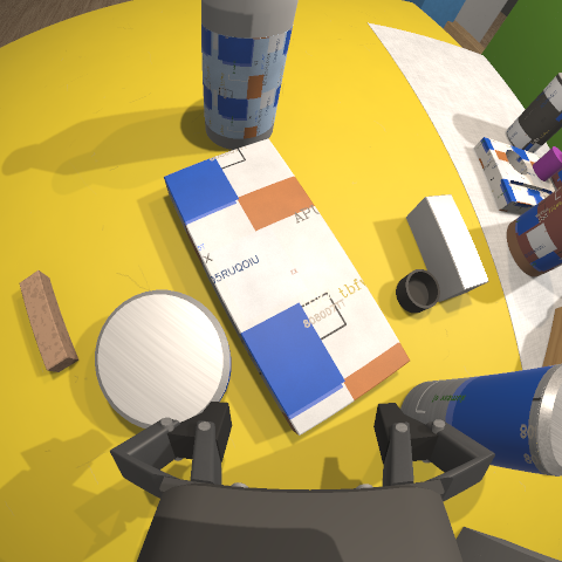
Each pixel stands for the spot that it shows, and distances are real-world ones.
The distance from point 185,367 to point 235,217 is 0.105 meters.
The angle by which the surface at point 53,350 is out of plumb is 90 deg.
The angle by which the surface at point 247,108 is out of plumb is 0 deg.
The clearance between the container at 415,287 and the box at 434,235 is 0.007 meters.
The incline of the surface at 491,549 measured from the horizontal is 90 deg.
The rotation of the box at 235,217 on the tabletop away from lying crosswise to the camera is 60 deg.
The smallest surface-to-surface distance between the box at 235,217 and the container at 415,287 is 0.030 meters.
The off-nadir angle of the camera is 20 deg.
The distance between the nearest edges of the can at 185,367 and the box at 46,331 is 0.027 meters.
